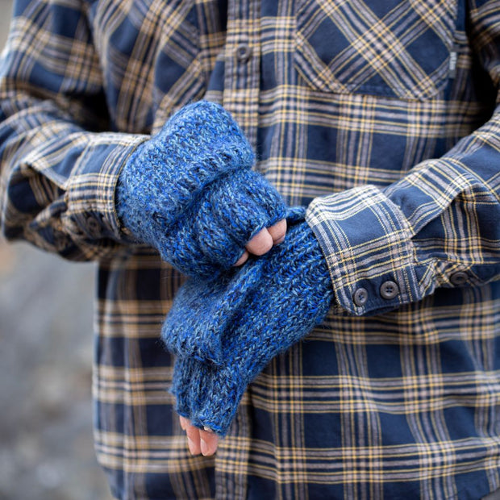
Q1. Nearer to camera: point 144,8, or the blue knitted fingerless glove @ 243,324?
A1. The blue knitted fingerless glove @ 243,324, I think.

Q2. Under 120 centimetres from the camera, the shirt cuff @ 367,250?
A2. Yep

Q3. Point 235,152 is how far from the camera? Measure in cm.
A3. Its depth is about 51.7 centimetres.

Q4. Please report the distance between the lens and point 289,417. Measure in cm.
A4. The camera is 59.9 centimetres from point 289,417.

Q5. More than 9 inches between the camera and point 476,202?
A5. Yep

